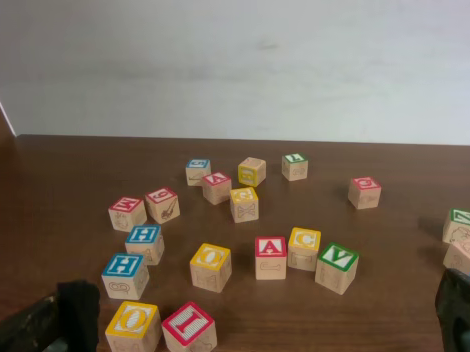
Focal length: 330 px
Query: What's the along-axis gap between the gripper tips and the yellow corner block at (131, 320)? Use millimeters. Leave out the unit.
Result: 106
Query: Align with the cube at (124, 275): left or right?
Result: left
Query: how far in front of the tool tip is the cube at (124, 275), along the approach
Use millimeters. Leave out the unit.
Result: 150
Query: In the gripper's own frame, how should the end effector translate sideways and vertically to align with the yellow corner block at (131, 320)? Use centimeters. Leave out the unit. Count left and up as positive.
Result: 9.7, -13.5
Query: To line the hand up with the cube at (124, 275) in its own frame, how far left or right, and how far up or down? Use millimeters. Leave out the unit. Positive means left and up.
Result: 118, -130
